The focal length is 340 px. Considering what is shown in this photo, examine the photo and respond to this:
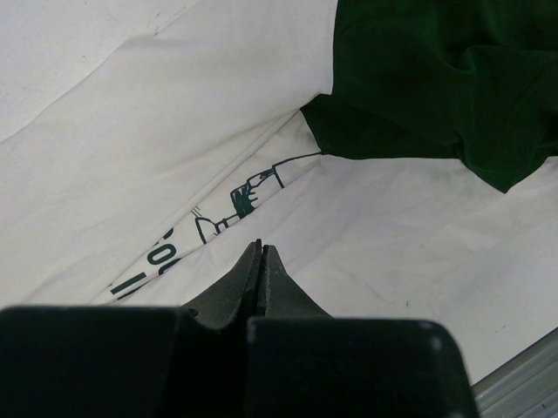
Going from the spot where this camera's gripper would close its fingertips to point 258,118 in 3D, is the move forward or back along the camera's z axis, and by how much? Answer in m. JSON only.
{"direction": "forward", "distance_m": 0.067}

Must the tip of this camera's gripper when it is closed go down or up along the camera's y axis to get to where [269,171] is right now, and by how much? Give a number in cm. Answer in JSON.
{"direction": "up", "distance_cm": 4.6}

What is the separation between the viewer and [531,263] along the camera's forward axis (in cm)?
27.9

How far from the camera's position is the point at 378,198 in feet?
0.816

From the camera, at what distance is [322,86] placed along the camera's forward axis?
20.4 centimetres

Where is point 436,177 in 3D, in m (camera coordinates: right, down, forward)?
(0.116, -0.025, 0.248)

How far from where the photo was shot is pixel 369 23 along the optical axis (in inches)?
7.99

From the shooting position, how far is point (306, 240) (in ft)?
0.829

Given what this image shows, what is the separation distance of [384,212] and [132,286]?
0.197 meters

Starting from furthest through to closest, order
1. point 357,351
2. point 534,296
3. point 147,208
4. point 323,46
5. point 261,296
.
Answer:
point 534,296 → point 147,208 → point 323,46 → point 261,296 → point 357,351

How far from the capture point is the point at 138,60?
0.215 m

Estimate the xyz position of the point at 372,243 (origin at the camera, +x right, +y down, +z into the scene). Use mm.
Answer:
(72, 24, 259)

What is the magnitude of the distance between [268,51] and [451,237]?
0.627 ft

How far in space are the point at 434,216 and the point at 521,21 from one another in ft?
0.460

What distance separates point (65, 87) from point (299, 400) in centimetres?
25.6

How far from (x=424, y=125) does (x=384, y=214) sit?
0.229 ft

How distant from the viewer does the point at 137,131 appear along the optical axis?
0.226 meters

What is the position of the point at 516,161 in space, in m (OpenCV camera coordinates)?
(0.153, -0.032, 0.217)

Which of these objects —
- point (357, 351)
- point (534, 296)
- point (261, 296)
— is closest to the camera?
point (357, 351)

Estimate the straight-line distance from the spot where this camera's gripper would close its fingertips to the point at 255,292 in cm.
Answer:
5.9

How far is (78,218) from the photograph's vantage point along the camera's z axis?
24.0cm

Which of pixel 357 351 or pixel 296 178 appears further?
pixel 296 178

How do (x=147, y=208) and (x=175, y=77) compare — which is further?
(x=147, y=208)

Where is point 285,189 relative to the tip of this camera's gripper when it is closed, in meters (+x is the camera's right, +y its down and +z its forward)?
(0.011, -0.033, 0.094)

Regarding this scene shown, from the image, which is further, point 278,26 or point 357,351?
point 278,26

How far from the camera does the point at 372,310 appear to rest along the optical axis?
275 mm
